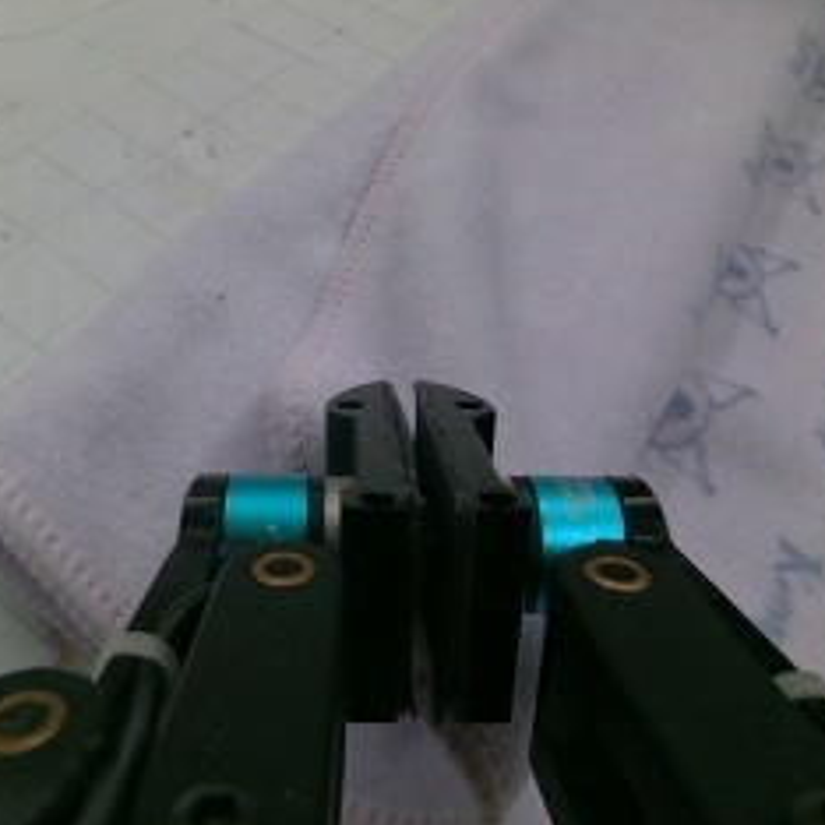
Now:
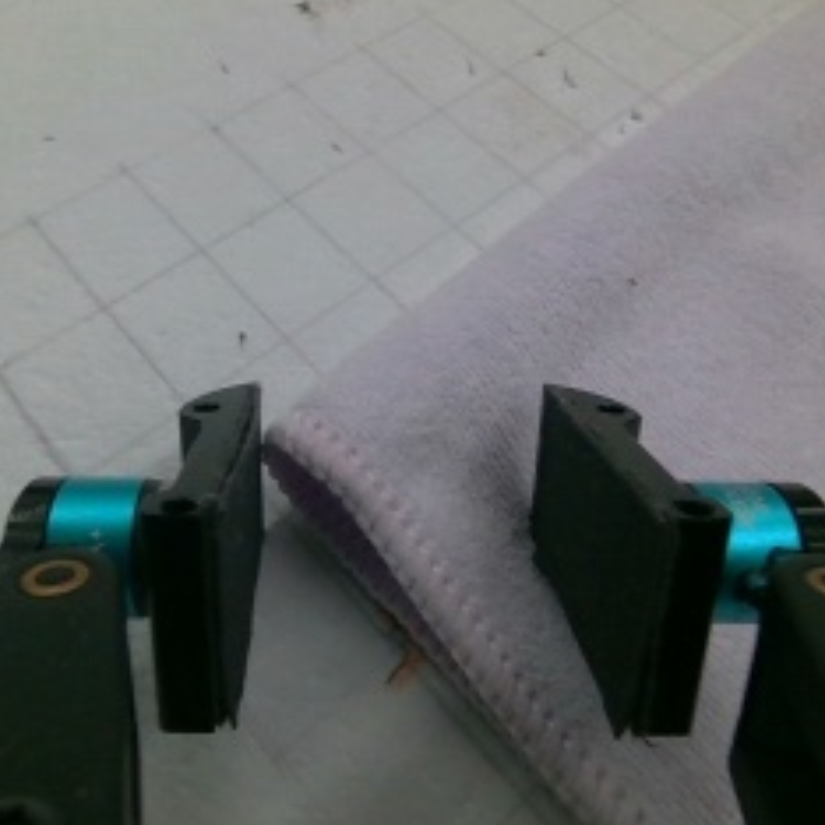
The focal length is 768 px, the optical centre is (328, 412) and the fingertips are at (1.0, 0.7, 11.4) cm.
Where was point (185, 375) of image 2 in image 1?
out of view
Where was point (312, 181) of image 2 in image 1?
out of view
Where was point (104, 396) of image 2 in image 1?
out of view
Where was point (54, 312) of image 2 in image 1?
out of view
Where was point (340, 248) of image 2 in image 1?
[7, 323]
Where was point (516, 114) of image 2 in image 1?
[165, 188]
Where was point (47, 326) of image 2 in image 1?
out of view
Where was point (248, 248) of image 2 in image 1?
out of view
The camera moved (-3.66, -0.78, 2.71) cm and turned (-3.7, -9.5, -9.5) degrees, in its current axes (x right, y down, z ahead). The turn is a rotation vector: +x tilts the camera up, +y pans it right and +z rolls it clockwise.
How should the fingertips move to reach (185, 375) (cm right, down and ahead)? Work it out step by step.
Same point in image 1: out of view, so can't triangulate
Depth ≈ 12.1 cm
Right of the camera = (x − centre x) × depth / focal length = (185 − 328) × 12.1 / 768 = -2.3 cm
Down from the camera = (y − centre y) × depth / focal length = (375 − 412) × 12.1 / 768 = -0.6 cm
From the fingertips = (right, down, depth) − fingertips = (-2.3, -0.6, 12.1) − (1.0, 0.7, 11.4) = (-3.3, -1.3, 0.7) cm
Is that point where the fingertips would close? maybe
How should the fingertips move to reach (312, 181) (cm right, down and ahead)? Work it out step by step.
Same point in image 1: out of view, so can't triangulate
Depth ≈ 14.3 cm
Right of the camera = (x − centre x) × depth / focal length = (312 − 328) × 14.3 / 768 = -0.3 cm
Down from the camera = (y − centre y) × depth / focal length = (181 − 412) × 14.3 / 768 = -4.3 cm
From the fingertips = (right, down, depth) − fingertips = (-0.3, -4.3, 14.3) − (1.0, 0.7, 11.4) = (-1.3, -5.0, 2.9) cm
Is that point where the fingertips would close? no
